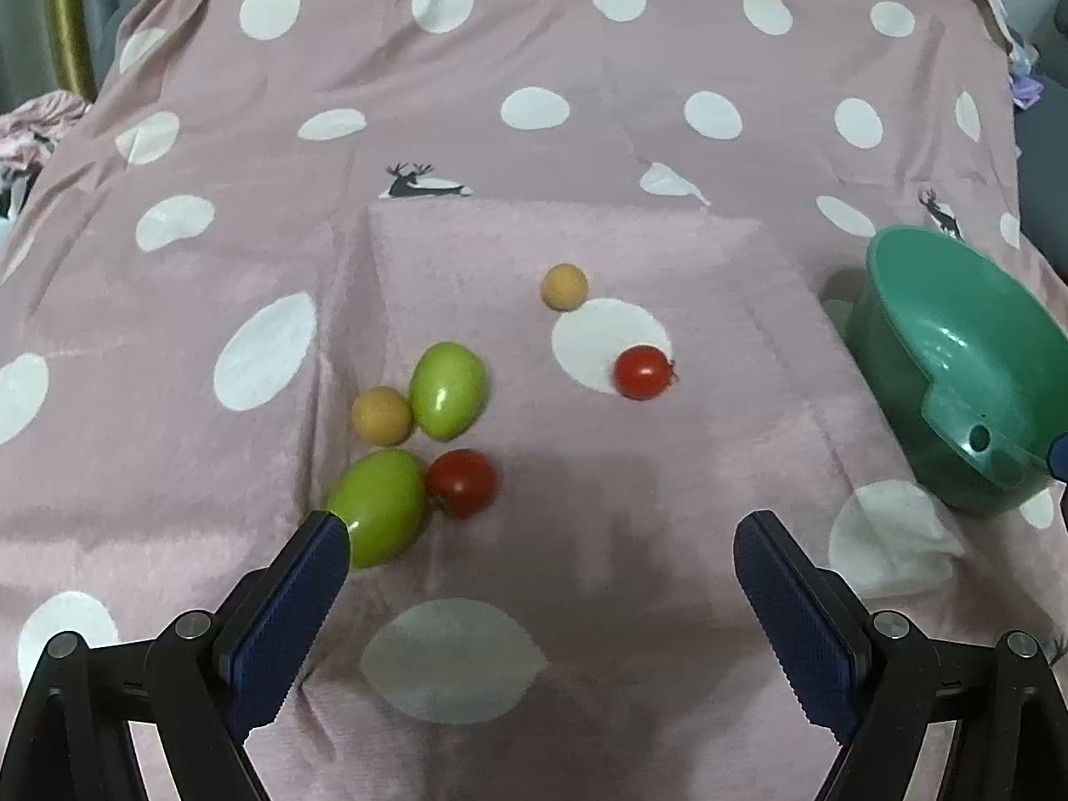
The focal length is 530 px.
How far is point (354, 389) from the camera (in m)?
0.234
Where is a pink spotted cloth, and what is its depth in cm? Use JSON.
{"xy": [338, 156], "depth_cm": 40.2}
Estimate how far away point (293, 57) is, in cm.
43.4
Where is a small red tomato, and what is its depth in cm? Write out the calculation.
Location: (461, 478)
Edges: (437, 457), (487, 506)
Size in pixels = sqrt((487 - 437)^2 + (506 - 457)^2) = 70 px
Real size: about 2.8 cm
Distance = focal length * real size / size in pixels = 530 * 2.8 / 70 = 21.2 cm
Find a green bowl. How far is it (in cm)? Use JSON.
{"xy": [975, 382], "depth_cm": 30.0}
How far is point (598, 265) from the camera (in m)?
0.324
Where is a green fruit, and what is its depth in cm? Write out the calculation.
Location: (446, 393)
Edges: (426, 432), (467, 350)
Size in pixels = sqrt((467 - 426)^2 + (432 - 350)^2) = 92 px
Real size: about 4.2 cm
Distance = focal length * real size / size in pixels = 530 * 4.2 / 92 = 24.2 cm
